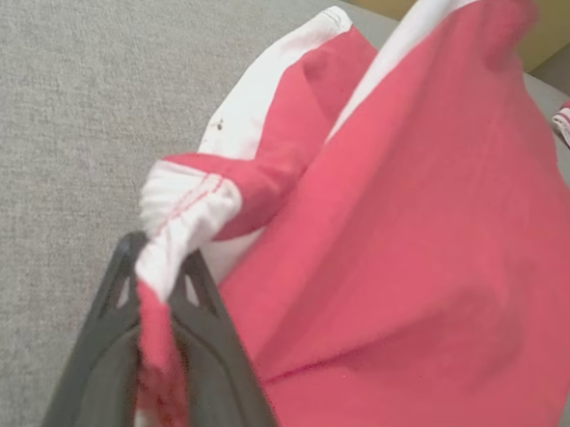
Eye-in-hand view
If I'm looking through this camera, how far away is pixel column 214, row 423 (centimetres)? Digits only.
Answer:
6.3
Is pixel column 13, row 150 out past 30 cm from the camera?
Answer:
No
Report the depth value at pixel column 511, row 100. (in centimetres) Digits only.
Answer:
28.1
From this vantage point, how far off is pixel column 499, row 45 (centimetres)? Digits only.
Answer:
27.3
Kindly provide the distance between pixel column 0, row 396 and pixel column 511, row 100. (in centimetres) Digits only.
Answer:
27.6
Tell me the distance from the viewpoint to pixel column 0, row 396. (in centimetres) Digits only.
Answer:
10.2
